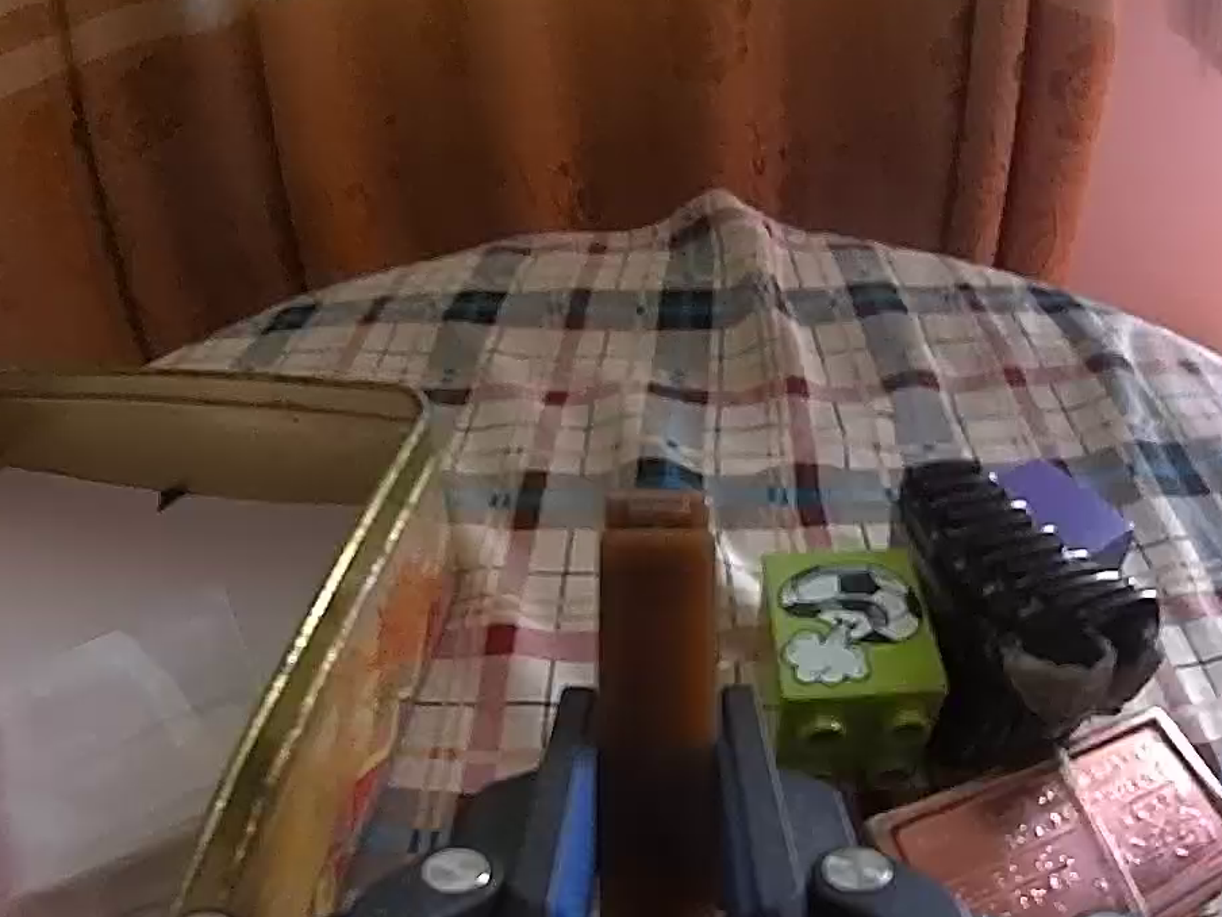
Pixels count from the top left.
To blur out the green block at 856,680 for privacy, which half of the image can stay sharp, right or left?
left
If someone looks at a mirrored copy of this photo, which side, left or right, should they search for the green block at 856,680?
left
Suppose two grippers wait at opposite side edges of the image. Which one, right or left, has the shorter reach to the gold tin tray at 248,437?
left
